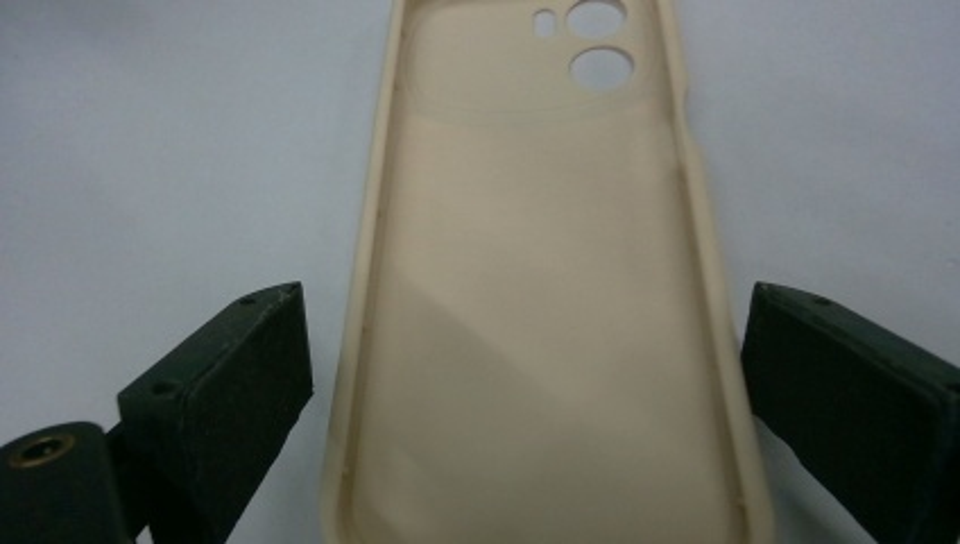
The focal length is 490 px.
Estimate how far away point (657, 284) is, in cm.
9.6
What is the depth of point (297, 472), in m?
0.091
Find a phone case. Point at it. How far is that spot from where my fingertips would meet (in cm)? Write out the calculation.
Where the fingertips would meet: pixel (517, 300), depth ≈ 11.2 cm
Phone case: pixel (544, 282), depth ≈ 10.0 cm
Ahead = object depth - fingertip depth = 10.0 - 11.2 = -1.2 cm
Right of the fingertips ≈ 0.4 cm
Down from the fingertips ≈ -0.4 cm
Distance = √(ahead² + right² + down²) = √((-1.2)² + 0.4² + (-0.4)²) = 1.3 cm
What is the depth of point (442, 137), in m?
0.134
